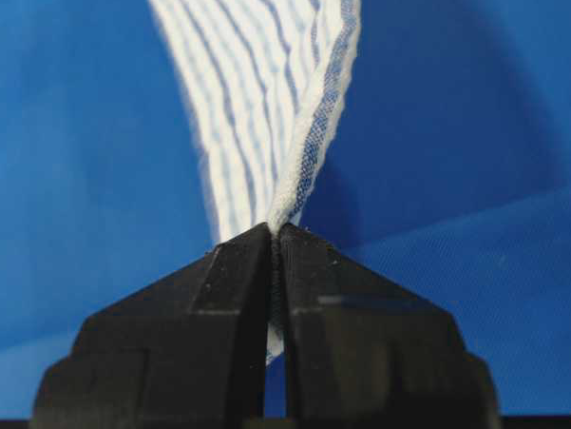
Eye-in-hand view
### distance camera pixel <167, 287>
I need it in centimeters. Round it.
roughly 10 centimeters

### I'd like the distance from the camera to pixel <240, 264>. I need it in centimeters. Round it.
roughly 11 centimeters

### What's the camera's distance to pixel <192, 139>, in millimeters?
roughly 324 millimeters

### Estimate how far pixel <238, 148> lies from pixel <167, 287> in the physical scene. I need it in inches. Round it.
roughly 8 inches

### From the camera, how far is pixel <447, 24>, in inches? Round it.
roughly 12 inches

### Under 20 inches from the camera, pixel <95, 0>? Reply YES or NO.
YES

